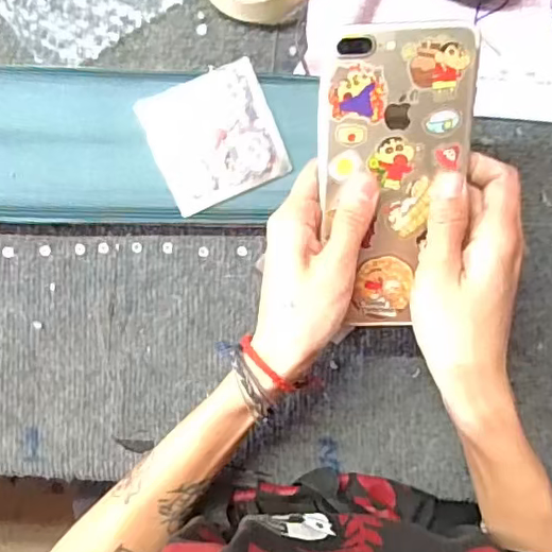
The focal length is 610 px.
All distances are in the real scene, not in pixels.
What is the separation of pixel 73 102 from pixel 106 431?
0.22m

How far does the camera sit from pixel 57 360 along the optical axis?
1.299ft

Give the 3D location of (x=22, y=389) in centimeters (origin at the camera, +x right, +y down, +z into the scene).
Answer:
(-17.2, 7.7, 39.1)

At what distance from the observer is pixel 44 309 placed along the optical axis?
397 mm

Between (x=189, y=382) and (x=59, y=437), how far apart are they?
0.10 meters

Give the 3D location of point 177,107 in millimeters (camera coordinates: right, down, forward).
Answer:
(-64, -104, 389)

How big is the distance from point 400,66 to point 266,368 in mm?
166

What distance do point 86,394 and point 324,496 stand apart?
0.17 metres

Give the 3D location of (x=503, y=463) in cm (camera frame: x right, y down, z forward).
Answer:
(11.3, 9.6, 31.2)

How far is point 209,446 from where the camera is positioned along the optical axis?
333 mm

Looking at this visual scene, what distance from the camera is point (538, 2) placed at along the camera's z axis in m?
0.44

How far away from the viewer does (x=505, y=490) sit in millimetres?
318

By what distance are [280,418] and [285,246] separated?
13.6cm

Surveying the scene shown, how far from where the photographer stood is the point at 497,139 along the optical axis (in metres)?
0.43

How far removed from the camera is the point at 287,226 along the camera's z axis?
322 mm

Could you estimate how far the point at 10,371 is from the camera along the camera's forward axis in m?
0.39

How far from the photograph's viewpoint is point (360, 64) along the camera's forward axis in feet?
1.04

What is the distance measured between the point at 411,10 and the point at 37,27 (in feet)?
0.82
